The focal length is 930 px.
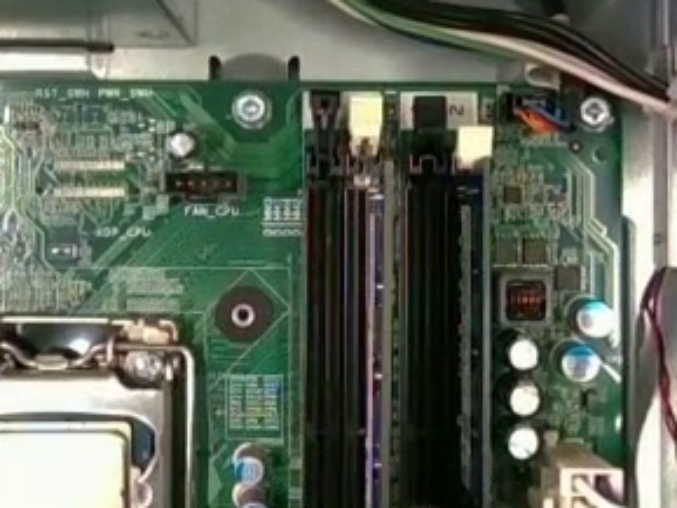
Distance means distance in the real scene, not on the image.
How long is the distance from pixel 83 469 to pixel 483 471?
0.08 m

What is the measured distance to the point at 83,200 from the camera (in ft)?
0.64

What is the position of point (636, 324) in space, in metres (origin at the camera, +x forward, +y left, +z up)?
(0.207, -0.066, -0.015)

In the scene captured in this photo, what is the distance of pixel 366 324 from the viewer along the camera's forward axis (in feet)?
0.63

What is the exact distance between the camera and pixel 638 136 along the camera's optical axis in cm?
20.4

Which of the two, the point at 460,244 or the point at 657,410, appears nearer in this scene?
the point at 460,244

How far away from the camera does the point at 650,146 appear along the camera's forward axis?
205 mm

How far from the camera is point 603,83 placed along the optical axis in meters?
0.19

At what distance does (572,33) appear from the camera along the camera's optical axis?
0.624 feet

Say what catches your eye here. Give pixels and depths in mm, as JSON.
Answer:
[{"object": "processor socket", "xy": [57, 497], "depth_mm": 192}]

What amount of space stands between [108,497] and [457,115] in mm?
108

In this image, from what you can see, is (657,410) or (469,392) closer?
(469,392)

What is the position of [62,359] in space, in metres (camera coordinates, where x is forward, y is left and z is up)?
(0.194, 0.058, -0.022)

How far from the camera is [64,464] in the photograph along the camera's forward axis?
0.629 ft

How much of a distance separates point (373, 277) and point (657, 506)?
84 millimetres

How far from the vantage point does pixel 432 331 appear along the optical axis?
7.48 inches

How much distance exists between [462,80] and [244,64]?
0.05m
